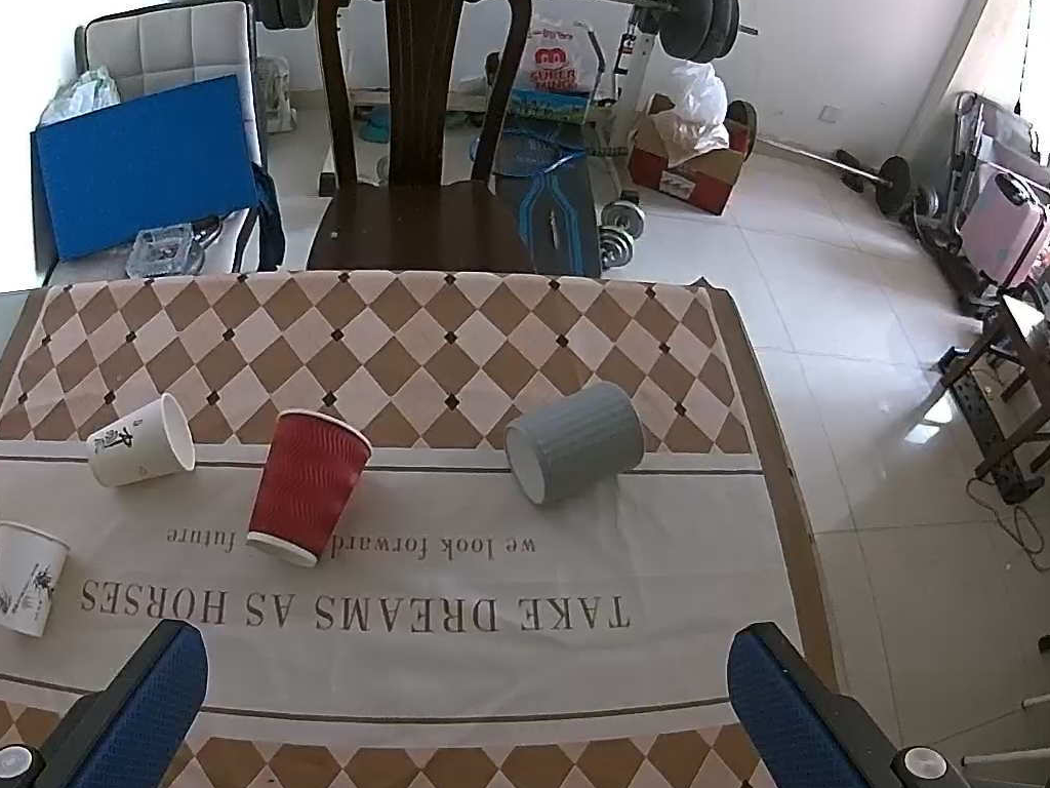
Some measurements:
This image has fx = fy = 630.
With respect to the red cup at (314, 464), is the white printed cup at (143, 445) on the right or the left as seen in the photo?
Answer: Left.
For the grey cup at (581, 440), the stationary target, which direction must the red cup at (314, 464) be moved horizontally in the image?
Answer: Right.
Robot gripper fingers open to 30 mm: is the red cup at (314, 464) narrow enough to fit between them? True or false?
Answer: False.
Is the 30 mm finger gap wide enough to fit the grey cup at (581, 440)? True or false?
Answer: False.
